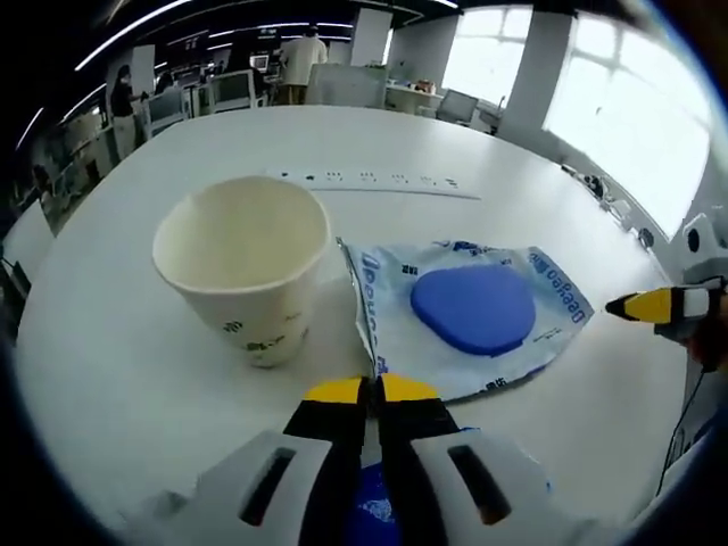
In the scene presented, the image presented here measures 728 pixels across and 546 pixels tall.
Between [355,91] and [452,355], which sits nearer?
[452,355]

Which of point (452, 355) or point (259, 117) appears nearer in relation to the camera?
point (452, 355)

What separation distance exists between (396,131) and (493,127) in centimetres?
234.4

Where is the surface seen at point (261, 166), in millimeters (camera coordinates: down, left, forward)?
(-138, 147, 273)

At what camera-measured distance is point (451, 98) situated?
2170 mm

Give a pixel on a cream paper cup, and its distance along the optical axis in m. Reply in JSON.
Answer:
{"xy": [245, 264], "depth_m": 0.117}

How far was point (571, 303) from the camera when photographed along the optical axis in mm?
159

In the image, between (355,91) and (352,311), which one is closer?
(352,311)

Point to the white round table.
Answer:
(137, 375)

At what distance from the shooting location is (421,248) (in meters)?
0.184

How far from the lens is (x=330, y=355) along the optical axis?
0.130m

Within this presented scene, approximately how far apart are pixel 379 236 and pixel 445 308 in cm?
9.1

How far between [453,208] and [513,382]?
0.667 ft

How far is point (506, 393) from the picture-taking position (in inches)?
4.91

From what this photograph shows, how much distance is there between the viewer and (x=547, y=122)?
5.350ft

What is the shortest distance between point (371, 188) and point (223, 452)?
0.275m

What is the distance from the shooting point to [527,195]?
1.234 feet

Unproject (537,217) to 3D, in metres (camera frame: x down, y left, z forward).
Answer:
(-0.085, -0.267, 0.315)

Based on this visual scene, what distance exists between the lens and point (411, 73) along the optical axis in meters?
3.822
